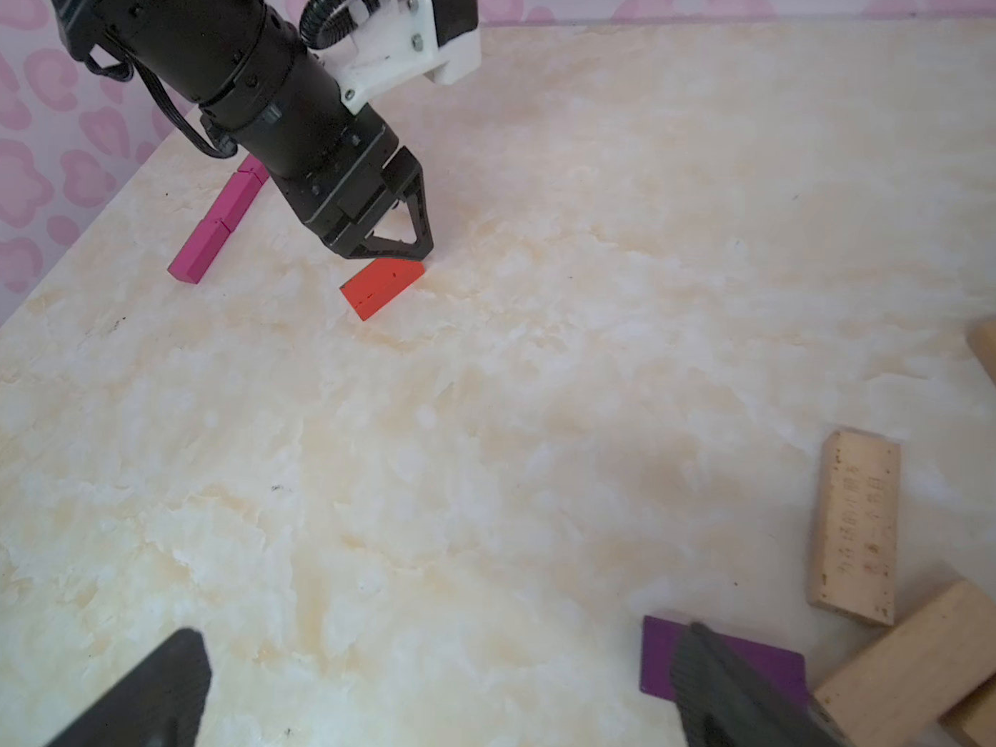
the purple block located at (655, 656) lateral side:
Right
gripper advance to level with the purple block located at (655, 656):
7.6 centimetres
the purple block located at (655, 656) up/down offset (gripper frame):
Down by 10.7 centimetres
